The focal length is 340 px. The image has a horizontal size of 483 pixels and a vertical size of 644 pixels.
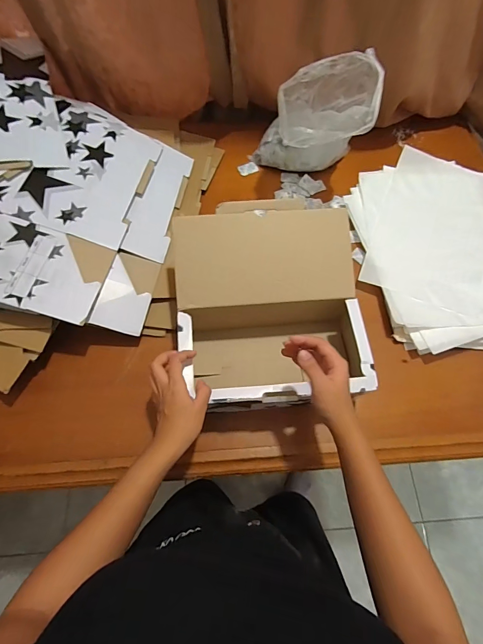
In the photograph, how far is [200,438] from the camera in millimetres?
557

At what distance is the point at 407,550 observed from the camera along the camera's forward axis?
1.128 ft

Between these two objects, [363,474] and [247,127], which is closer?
[363,474]

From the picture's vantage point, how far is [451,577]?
3.668ft

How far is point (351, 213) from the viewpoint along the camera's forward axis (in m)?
0.699

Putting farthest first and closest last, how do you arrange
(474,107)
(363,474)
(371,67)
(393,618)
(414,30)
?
(474,107), (414,30), (371,67), (363,474), (393,618)

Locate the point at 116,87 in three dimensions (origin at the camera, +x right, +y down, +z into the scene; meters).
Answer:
(-0.265, -0.499, 0.731)

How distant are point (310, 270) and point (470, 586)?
1.263 meters

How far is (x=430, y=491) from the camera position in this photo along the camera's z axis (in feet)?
3.948

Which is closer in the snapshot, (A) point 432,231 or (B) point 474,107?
(A) point 432,231

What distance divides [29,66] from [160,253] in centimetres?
44.7

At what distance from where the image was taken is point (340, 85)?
1.898ft

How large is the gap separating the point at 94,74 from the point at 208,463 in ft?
2.589

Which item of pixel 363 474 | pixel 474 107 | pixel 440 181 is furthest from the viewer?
pixel 474 107

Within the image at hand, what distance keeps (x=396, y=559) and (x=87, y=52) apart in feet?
3.060

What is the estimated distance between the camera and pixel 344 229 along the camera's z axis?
1.763 ft

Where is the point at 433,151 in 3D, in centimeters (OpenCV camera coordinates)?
(45.6, -40.6, 81.9)

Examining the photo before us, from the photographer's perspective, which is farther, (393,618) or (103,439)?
(103,439)

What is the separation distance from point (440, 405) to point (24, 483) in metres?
0.685

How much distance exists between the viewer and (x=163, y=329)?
2.049 ft

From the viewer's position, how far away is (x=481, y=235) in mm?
685

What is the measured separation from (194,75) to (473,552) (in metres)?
1.624

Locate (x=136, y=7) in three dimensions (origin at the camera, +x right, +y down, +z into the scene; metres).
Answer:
(-0.181, -0.546, 0.597)
